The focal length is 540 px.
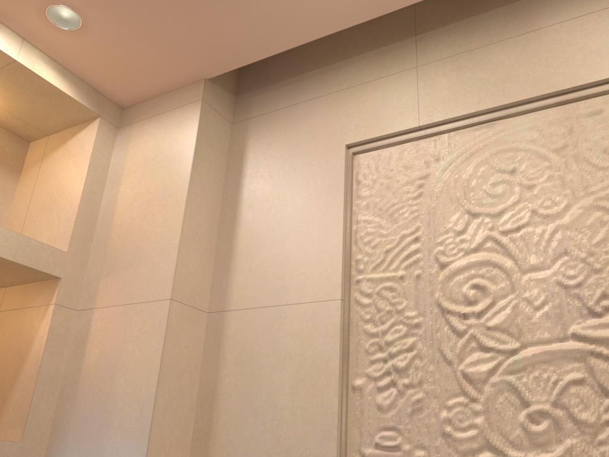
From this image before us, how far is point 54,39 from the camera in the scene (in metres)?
1.57

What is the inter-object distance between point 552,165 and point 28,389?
145 centimetres

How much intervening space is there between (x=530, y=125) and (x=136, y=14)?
1070mm

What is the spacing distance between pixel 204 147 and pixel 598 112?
1057mm

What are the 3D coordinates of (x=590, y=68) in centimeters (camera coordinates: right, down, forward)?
(65, -37, 123)

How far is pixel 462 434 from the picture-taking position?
1.10 metres

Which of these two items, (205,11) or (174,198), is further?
(174,198)

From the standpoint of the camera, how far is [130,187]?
5.53ft

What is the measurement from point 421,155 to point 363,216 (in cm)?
22

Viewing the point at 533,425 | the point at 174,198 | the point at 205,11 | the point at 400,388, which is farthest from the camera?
the point at 174,198

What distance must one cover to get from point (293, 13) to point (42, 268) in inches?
39.1

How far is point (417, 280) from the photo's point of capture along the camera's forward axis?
128 centimetres

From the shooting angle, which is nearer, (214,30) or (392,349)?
(392,349)

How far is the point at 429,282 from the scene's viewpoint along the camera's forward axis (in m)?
1.26

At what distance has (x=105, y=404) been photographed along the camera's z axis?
139 centimetres

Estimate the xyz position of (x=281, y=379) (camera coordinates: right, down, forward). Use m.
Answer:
(-0.06, 0.37, 1.33)

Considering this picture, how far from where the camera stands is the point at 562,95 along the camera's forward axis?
1254mm

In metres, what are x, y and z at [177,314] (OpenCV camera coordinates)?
(-0.34, 0.23, 1.43)

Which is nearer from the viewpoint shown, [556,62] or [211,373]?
[556,62]

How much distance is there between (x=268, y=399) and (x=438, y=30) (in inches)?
42.8

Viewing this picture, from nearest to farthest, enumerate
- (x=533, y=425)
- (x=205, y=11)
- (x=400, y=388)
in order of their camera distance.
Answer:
(x=533, y=425) → (x=400, y=388) → (x=205, y=11)

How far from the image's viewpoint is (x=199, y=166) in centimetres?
160

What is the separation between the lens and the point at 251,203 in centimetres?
161
